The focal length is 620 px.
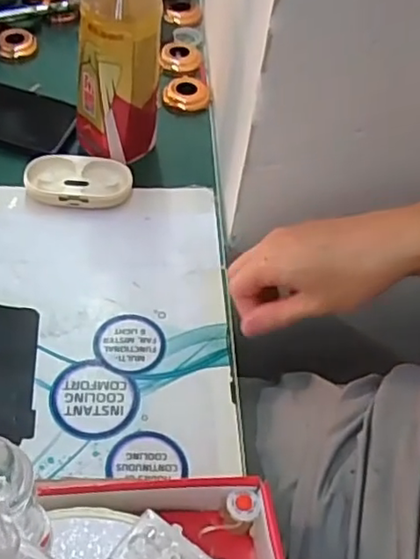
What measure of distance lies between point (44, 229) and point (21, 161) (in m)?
0.085

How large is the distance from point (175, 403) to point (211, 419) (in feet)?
0.094

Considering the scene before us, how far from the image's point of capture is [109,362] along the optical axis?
0.465 meters

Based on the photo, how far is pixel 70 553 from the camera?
333 mm

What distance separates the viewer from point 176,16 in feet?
2.452

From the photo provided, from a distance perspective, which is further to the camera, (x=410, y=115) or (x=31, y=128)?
(x=31, y=128)

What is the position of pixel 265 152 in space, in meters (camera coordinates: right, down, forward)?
(0.039, -0.094, 0.489)

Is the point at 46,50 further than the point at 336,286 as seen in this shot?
Yes

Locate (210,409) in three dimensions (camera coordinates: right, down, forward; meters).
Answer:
(-0.001, 0.096, 0.453)

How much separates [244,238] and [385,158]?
0.416 ft

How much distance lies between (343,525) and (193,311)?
198mm

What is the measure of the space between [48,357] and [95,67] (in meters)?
0.243

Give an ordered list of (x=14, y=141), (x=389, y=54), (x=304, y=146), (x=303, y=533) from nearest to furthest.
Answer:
(x=303, y=533) < (x=389, y=54) < (x=304, y=146) < (x=14, y=141)

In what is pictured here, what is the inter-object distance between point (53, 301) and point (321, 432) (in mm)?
228

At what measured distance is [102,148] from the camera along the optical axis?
0.584 m

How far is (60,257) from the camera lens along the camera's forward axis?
52.1 cm

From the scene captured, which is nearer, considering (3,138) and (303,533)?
(303,533)

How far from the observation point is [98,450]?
1.374ft

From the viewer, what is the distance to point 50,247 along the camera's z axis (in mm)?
527

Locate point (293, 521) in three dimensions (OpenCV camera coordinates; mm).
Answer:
(54, 160, 408)

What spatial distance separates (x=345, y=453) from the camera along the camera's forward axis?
40.6 centimetres

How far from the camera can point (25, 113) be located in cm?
62.2

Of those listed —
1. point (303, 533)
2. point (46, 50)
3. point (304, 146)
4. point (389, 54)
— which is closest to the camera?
point (303, 533)
